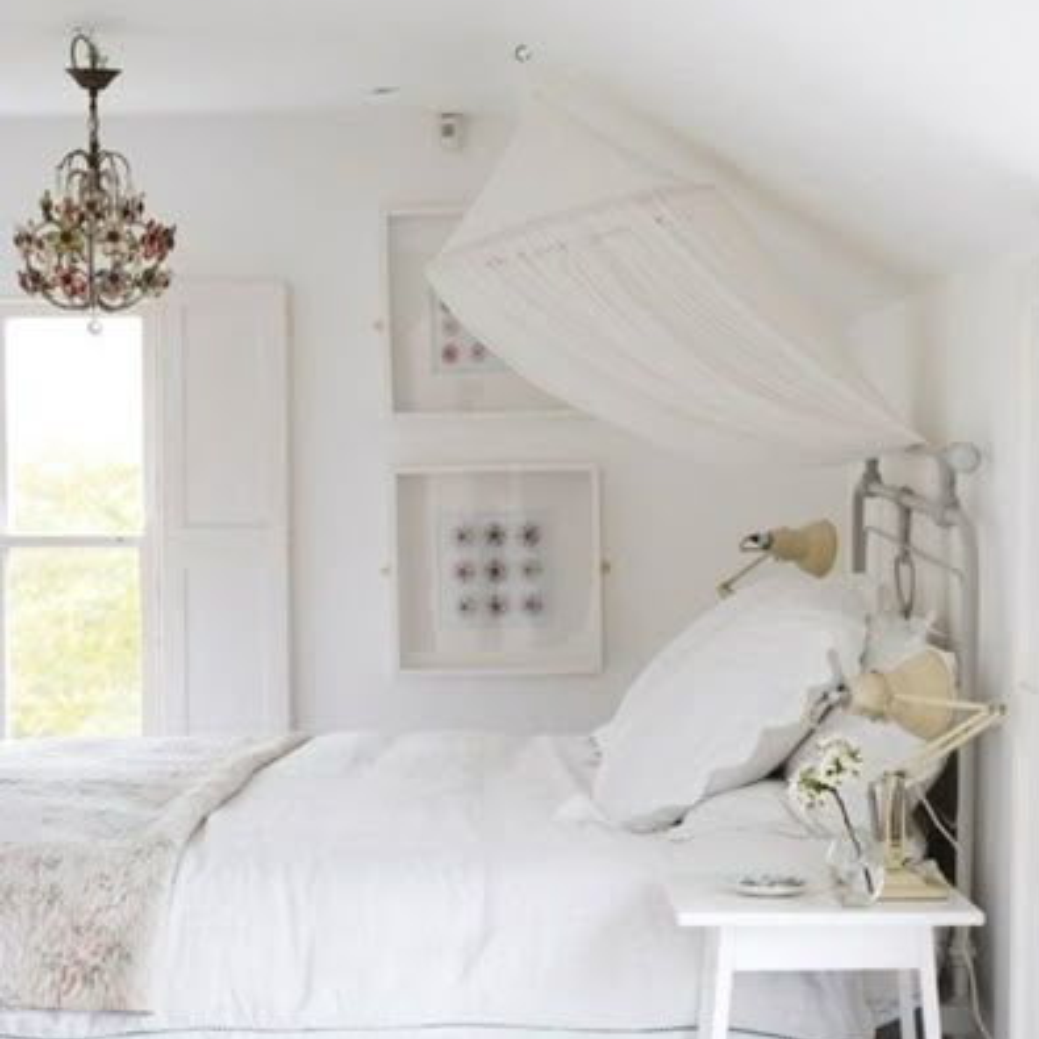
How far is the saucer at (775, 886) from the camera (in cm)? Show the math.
Edges: (733, 886), (808, 886)
True size ≈ 12.4 cm
Apparent size = 808 - 733 = 75 px
Focal length ≈ 2270 px
Distance from the camera = focal length * true size / apparent size = 2270 * 12.4 / 75 = 375.3 cm
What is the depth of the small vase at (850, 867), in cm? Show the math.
Edges: (850, 838), (850, 905)
True size ≈ 11.2 cm
Apparent size = 905 - 838 = 67 px
Distance from the camera = focal length * true size / apparent size = 2270 * 11.2 / 67 = 379.5 cm
